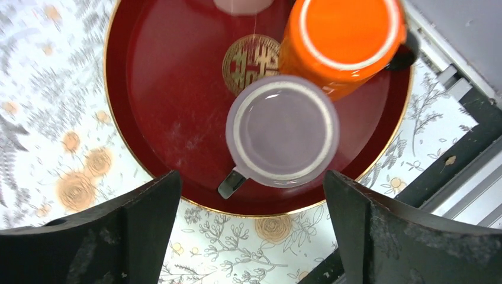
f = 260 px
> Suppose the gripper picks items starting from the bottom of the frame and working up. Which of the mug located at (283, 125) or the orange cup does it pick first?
the mug
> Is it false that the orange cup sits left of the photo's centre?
yes
